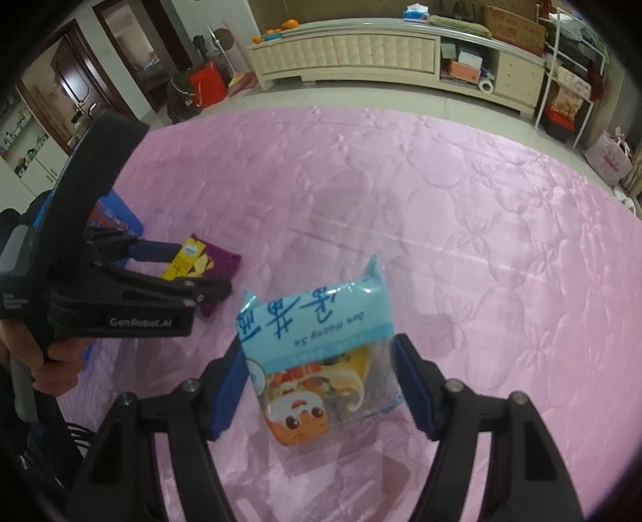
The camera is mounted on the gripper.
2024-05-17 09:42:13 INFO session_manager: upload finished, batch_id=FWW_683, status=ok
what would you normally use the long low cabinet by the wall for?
it's used for storing things and setting items on top.
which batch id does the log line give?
FWW_683
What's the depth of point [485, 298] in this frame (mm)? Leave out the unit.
141
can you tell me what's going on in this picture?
a hand-held gripper is positioned around a blue and clear food packet on a pink quilted bed, with another gripper holding a purple and yellow packet on the left and a cabinet and shelf in the background.
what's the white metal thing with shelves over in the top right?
a storage rack
